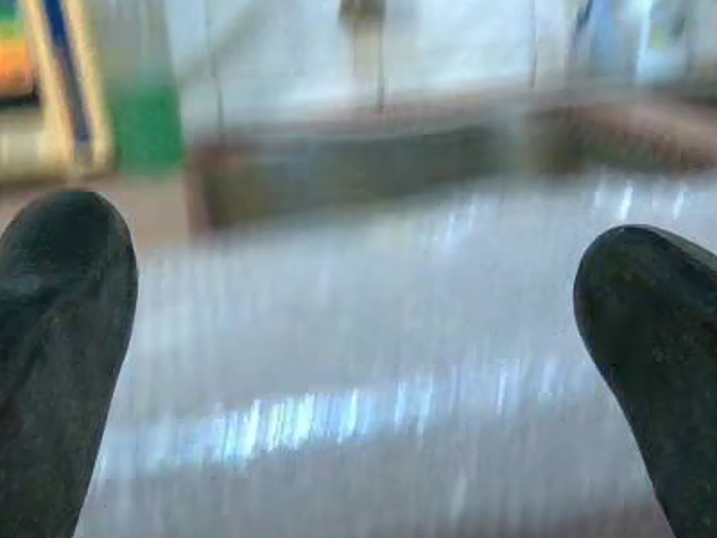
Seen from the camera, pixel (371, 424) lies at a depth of 12 in.
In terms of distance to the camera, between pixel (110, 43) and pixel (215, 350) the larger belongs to pixel (110, 43).
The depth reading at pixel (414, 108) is 34 in.
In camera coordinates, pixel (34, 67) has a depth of 23 in.
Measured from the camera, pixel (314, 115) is 33 in away.
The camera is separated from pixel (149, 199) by 24 in.
